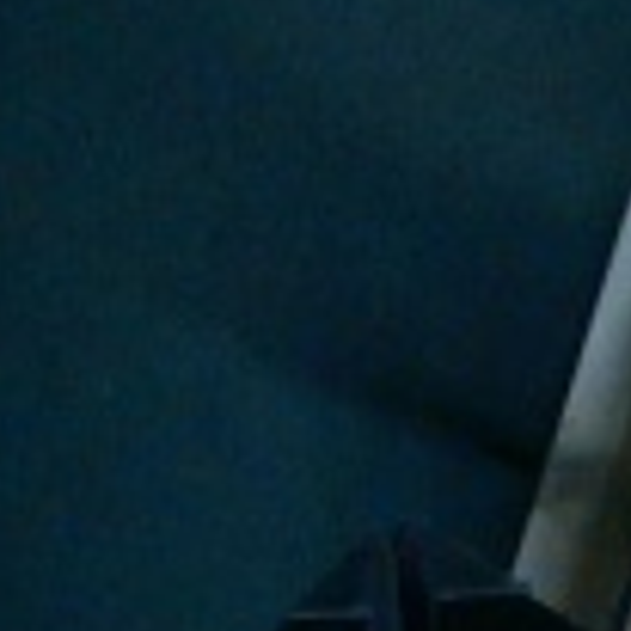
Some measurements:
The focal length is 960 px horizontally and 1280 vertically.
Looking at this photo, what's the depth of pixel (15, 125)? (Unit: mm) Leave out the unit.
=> 274
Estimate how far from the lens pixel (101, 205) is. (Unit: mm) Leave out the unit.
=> 272
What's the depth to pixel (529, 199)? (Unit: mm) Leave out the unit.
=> 255
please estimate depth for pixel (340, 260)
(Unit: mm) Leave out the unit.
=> 263
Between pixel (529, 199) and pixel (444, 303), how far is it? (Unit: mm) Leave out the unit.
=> 31
